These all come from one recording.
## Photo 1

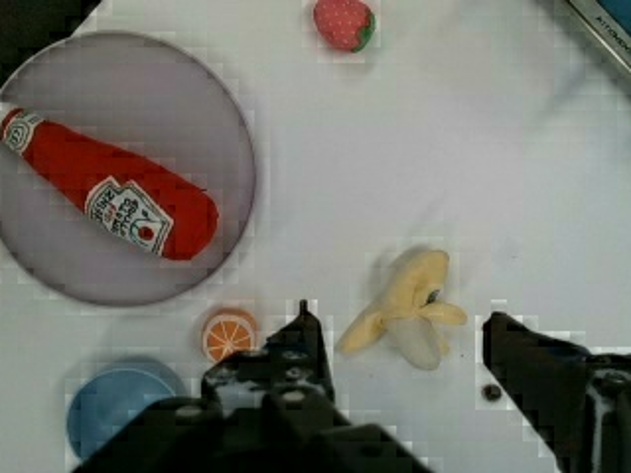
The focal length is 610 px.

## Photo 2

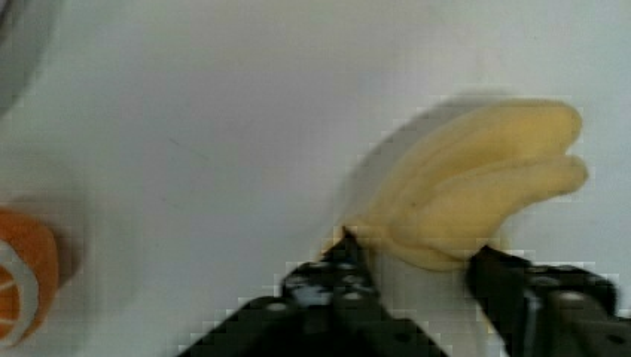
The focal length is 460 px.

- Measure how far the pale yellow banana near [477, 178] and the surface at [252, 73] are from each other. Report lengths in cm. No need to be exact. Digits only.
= 9
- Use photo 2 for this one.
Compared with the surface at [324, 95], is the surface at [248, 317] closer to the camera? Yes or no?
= yes
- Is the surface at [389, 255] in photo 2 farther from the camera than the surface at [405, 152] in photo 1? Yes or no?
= no
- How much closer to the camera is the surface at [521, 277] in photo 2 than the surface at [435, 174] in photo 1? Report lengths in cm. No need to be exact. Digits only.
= 45
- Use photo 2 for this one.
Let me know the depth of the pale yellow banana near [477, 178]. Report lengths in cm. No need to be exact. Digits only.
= 16
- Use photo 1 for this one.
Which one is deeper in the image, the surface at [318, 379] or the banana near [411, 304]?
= banana near [411, 304]
